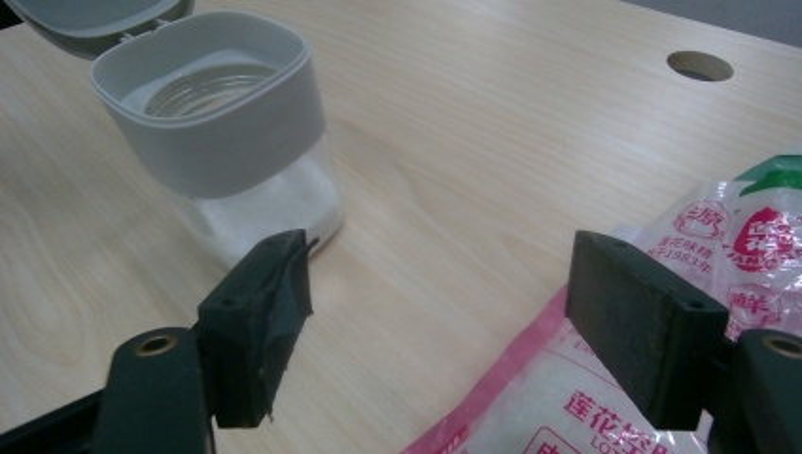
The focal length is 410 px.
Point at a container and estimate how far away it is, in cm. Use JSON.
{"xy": [227, 122], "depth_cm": 14.2}
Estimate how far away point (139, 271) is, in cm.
22.2
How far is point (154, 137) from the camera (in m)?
0.142
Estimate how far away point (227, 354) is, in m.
0.066
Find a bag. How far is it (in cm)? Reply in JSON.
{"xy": [755, 246], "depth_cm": 15.2}
